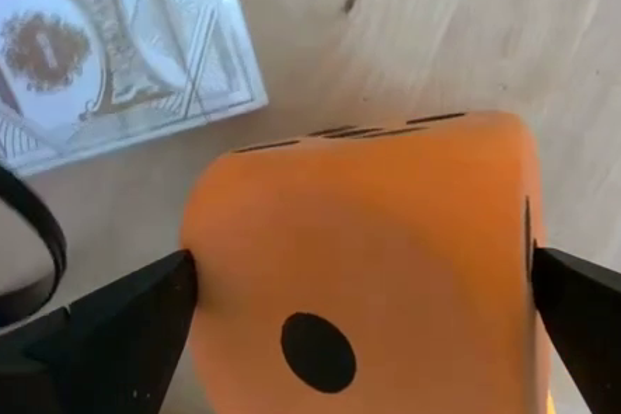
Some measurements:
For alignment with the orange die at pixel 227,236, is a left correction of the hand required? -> yes
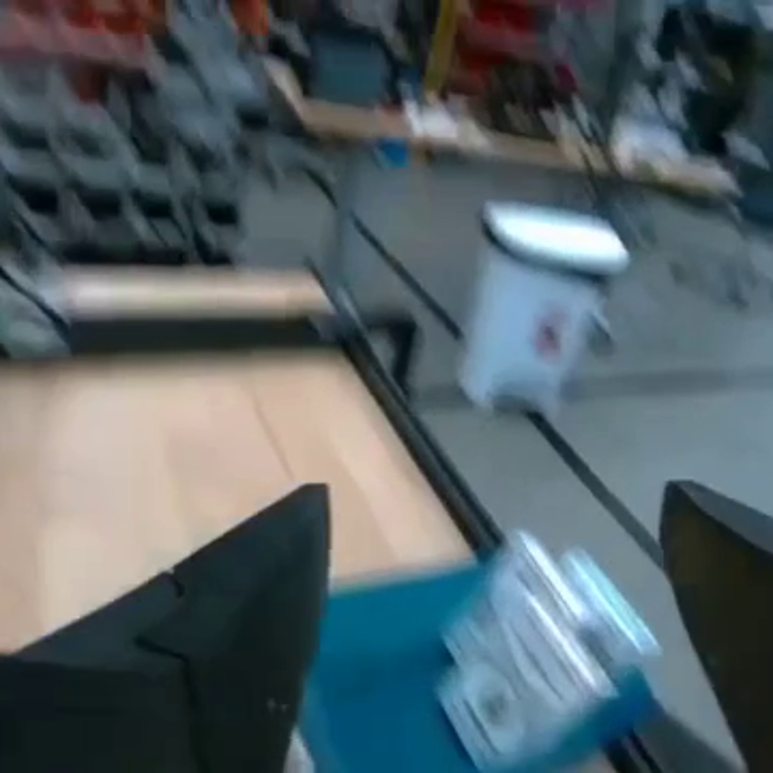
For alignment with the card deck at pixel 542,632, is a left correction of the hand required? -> no
